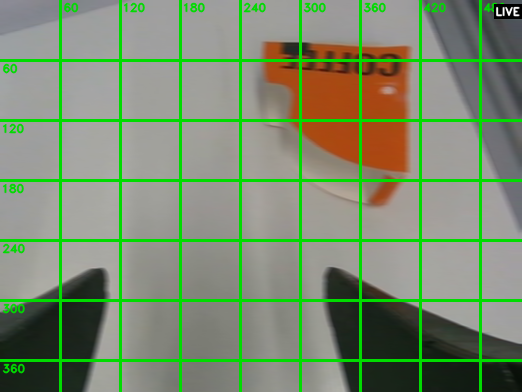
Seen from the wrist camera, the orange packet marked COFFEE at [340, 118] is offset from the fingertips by 0.100m right.
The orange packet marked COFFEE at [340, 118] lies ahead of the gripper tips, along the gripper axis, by 0.181m.
